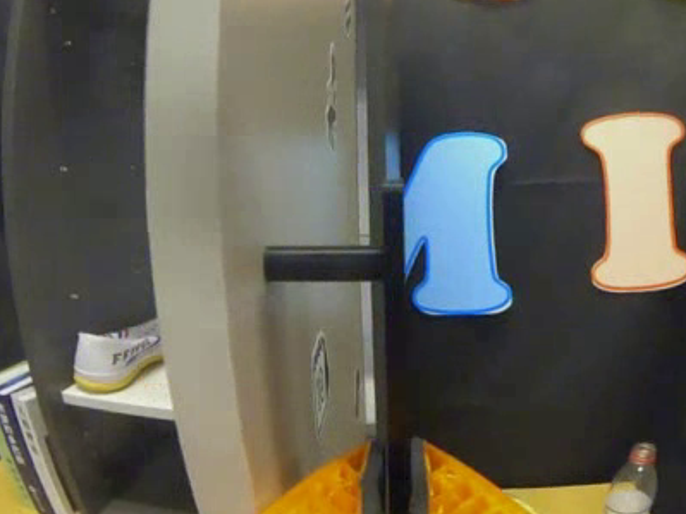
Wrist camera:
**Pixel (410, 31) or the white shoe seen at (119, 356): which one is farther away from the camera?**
pixel (410, 31)

